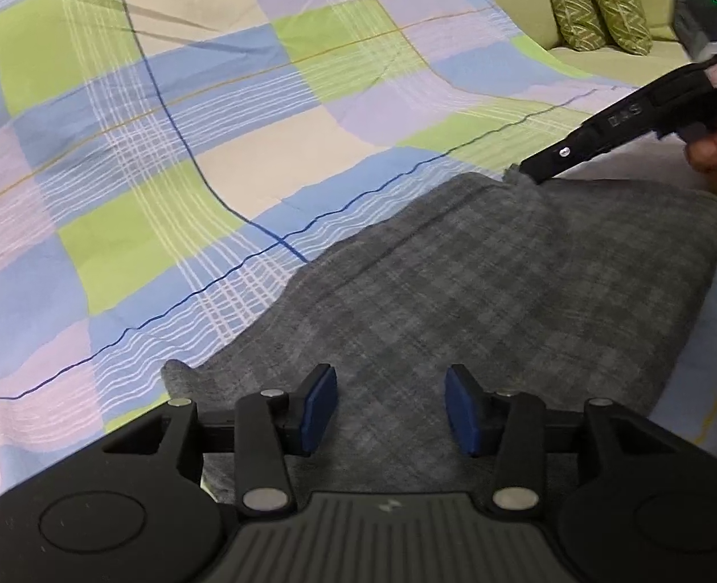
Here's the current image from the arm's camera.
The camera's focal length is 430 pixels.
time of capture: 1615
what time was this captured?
1615
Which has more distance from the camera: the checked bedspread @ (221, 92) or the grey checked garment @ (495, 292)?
I think the checked bedspread.
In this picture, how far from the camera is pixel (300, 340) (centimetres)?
Approximately 20.7 cm.
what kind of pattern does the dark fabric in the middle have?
a faint check
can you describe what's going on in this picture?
a piece of dark grey fabric is lying on a colourful sheet, with a black gripper in the foreground. another black gripper tool is reaching in from the right, right by the edge of the fabric, and a bit of someone's hand shows behind it. there's a green seat with patterned cushions in the top corner.
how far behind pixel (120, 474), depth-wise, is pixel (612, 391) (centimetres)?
My estimate is 7.3 cm.
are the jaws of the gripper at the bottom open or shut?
open
